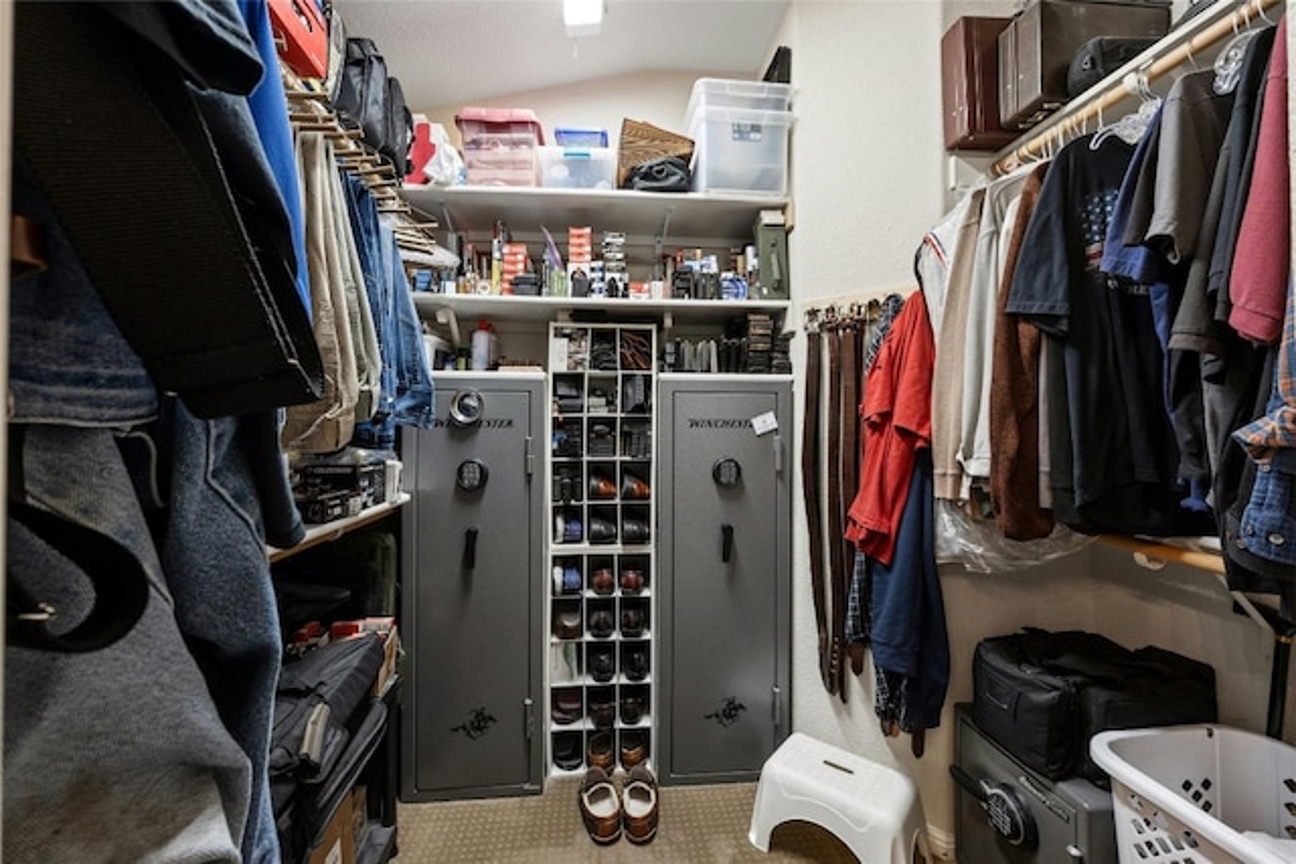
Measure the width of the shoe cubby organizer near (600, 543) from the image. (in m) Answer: approx. 0.375 meters
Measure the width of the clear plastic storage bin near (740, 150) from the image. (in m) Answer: approx. 0.334 meters
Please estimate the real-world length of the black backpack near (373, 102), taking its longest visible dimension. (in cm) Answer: approx. 36.1 centimeters
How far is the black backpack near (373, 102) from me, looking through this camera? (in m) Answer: approx. 1.573 meters
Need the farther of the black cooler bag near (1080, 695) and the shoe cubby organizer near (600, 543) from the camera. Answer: the shoe cubby organizer
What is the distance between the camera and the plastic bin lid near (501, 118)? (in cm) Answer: approx. 229.8 centimeters
